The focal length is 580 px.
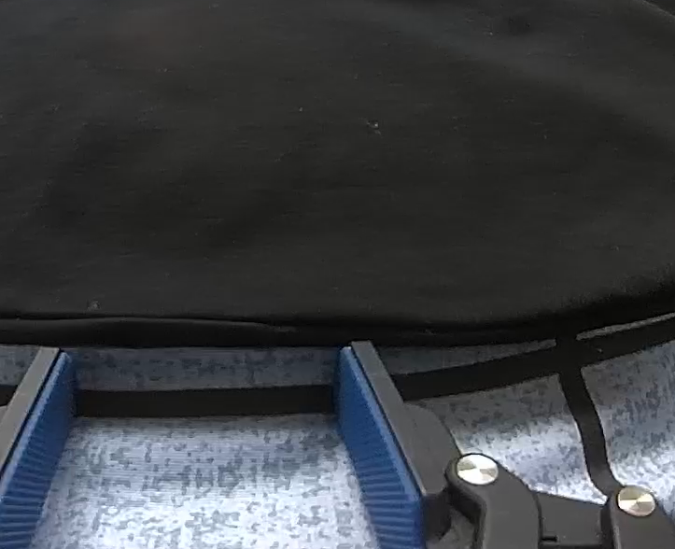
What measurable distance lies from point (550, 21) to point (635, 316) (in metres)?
0.129

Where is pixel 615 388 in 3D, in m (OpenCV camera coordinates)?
(0.070, 0.029, 0.129)

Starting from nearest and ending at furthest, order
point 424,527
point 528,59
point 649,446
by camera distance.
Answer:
point 424,527
point 649,446
point 528,59

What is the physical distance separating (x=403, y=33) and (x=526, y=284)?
10.0cm

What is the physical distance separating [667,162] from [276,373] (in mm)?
138

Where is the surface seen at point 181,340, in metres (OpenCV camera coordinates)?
(-0.032, 0.014, 0.115)

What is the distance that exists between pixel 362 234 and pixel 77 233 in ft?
0.223

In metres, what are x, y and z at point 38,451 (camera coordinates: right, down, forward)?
(-0.049, 0.032, 0.085)

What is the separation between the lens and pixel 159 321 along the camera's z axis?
11.3 cm

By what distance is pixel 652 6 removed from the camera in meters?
0.224

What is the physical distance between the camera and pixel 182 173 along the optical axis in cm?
13.7

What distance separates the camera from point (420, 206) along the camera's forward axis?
0.142m

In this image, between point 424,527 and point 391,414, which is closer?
point 424,527

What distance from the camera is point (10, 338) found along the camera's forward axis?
111 millimetres

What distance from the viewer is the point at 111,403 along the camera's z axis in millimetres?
113

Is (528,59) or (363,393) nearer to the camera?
(363,393)

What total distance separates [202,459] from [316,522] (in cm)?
2.6

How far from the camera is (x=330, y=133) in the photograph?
0.151 meters

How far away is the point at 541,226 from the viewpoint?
14.2 centimetres

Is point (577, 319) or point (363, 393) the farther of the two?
point (577, 319)

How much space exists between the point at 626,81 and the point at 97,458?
0.204 metres

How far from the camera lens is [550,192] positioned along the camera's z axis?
0.150 metres

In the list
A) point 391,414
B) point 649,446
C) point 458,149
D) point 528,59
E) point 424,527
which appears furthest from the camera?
point 528,59
